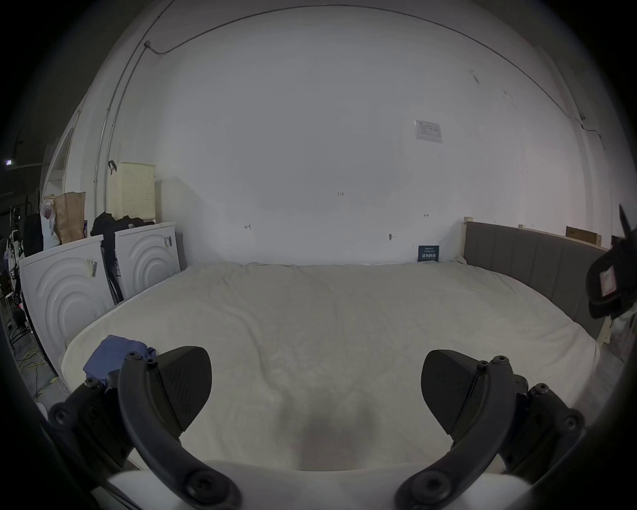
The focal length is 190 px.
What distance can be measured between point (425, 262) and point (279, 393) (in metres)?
1.191

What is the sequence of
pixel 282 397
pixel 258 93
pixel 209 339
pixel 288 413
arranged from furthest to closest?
pixel 258 93, pixel 209 339, pixel 282 397, pixel 288 413

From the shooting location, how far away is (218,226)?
1.259 meters

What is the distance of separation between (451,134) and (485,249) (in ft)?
2.920

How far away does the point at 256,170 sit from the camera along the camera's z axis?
115.9 cm

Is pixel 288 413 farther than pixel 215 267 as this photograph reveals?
No

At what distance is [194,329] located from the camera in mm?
471

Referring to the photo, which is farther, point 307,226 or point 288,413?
point 307,226

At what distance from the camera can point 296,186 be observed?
117.2 cm

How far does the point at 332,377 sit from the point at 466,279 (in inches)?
34.08

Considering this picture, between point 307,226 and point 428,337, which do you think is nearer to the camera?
point 428,337

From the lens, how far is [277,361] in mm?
387

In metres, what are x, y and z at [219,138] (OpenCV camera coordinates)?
(-0.743, -0.875, 1.110)

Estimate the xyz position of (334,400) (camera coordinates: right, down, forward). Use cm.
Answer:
(3.0, 27.0, 28.5)

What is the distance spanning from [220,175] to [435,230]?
62.66 inches

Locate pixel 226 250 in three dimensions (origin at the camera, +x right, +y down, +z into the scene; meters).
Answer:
(-0.687, -0.038, 1.292)

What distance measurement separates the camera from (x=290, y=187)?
117.4cm

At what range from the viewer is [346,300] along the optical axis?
0.696m

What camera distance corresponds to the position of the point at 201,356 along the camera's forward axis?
0.073 m

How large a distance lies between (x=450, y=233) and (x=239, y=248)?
154.7 cm

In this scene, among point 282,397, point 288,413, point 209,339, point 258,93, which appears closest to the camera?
point 288,413

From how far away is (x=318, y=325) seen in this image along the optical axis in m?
0.535

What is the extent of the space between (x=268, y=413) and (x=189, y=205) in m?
1.514
